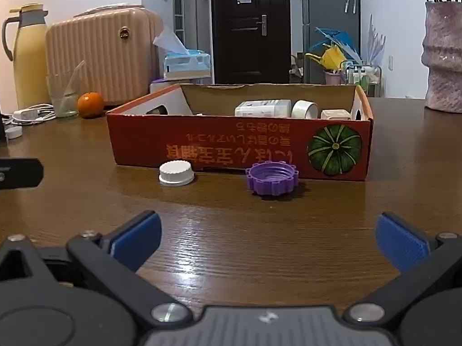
If someone pokes the left side of the purple ribbed cap located at (x=272, y=178) from the camera's perspective, does it slide farther or closer with respect to the white ribbed cap located at (x=176, y=173)?
farther
For the white ribbed cap located at (x=176, y=173) to have a smaller x coordinate than the purple ribbed cap located at (x=272, y=178), which way must the x-axis increase across the image: left or right?
right
